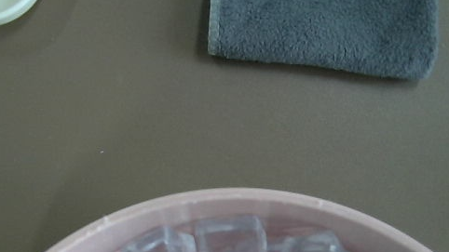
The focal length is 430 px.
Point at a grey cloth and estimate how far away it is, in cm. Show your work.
Location: (366, 20)
Opposite edges: (210, 23), (437, 23)
Span in pixels = 437 - 210 = 227 px
Real span: about 12.1 cm
Depth = focal length * real span / span in pixels = 430 * 12.1 / 227 = 22.9 cm
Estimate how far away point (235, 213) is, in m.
0.18
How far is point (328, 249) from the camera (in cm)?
17.2
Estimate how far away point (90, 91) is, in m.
0.25
